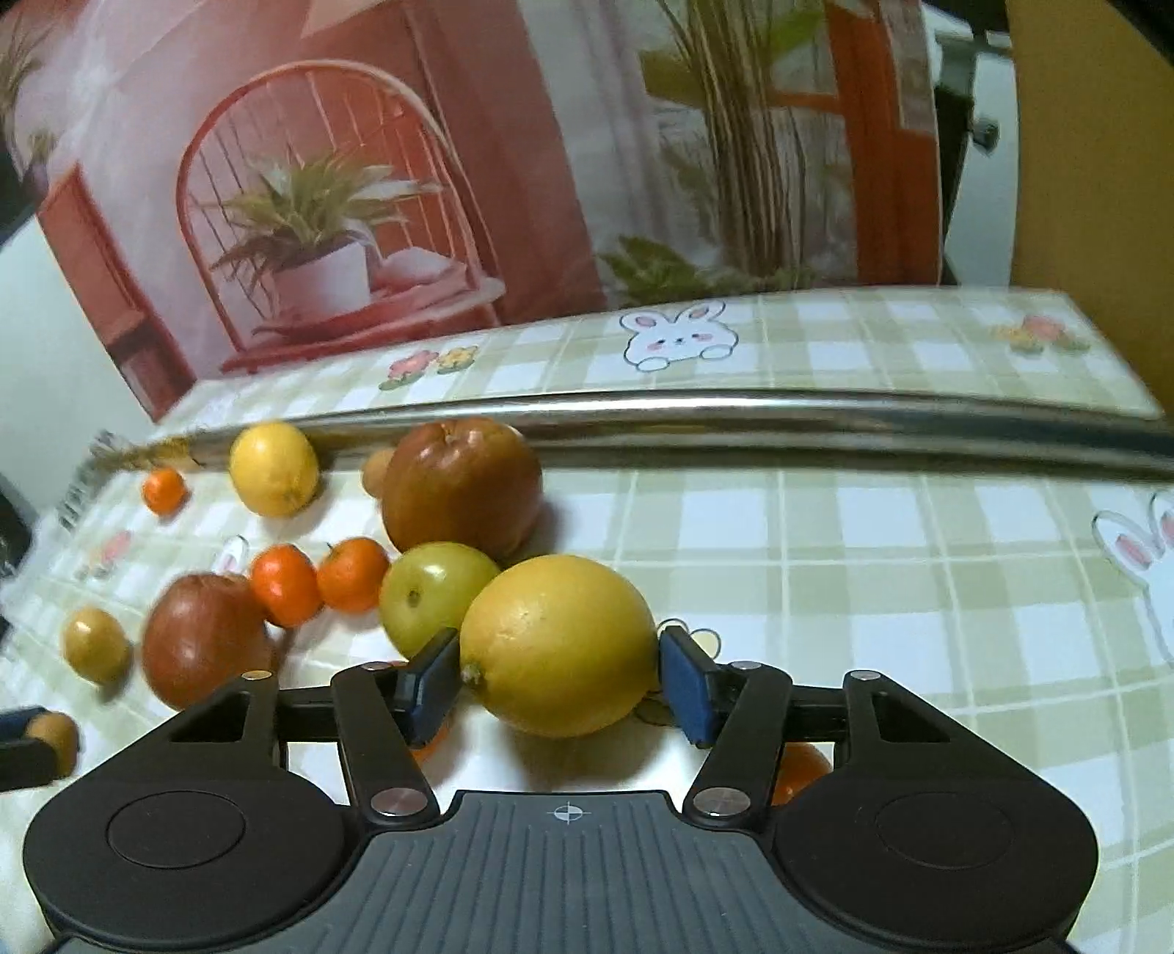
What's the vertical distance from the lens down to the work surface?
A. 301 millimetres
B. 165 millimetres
B.
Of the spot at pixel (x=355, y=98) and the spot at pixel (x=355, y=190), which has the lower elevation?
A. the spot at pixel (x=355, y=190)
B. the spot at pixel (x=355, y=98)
A.
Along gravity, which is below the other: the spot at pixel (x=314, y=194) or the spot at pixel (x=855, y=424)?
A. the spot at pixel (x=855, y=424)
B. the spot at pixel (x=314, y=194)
A.
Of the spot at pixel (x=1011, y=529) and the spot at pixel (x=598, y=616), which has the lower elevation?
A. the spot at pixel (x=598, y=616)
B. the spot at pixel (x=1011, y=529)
B.
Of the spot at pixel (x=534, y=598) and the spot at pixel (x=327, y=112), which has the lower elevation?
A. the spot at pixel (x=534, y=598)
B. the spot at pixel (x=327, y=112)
A.
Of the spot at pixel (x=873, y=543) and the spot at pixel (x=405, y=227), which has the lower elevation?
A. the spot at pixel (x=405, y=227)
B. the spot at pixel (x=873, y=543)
B.
